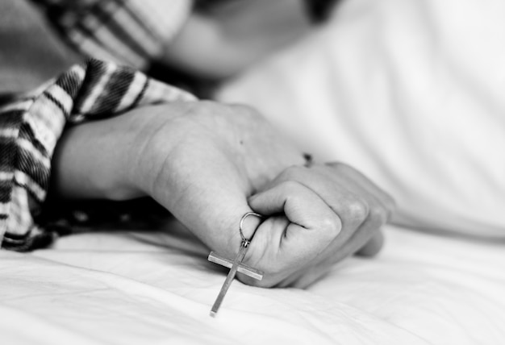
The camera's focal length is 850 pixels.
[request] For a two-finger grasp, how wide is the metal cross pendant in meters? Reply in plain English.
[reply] Approximately 0.024 metres.
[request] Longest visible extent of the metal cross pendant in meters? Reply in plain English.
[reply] Probably 0.046 metres.
